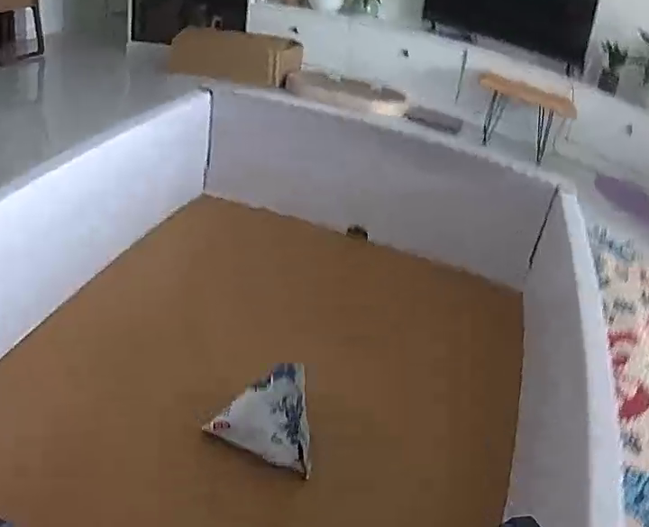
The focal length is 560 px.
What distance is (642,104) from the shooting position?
2.461 meters

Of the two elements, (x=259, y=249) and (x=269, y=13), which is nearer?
(x=259, y=249)

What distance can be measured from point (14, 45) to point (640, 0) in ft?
11.840

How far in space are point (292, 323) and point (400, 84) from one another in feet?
8.667

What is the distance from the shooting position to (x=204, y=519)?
0.217 m

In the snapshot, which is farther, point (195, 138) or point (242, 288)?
point (195, 138)

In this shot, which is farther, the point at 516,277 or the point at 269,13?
the point at 269,13

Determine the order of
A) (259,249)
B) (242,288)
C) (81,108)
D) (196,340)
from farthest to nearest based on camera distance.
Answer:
(81,108)
(259,249)
(242,288)
(196,340)

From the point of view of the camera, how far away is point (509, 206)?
385mm

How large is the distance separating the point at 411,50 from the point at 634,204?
1.299 m

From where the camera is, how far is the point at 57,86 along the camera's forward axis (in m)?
2.534

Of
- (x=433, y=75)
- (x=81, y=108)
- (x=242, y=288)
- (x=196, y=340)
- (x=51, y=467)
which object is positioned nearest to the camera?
(x=51, y=467)

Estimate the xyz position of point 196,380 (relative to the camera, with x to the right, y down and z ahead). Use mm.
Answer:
(-68, 62, 287)

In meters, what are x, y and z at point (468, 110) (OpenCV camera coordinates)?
(0.734, -0.790, 2.691)

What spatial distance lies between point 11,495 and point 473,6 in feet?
9.670

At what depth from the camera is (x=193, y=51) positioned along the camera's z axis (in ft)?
8.923

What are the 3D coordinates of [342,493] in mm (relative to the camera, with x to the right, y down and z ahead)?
(10, 106, 243)

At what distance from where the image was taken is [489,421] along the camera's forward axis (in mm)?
298

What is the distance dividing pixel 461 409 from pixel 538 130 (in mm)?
2603

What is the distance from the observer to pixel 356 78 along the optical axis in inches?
111.19

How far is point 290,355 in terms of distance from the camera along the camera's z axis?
31.6cm

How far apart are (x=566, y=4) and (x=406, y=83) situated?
0.967m

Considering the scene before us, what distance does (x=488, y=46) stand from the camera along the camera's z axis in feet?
8.746
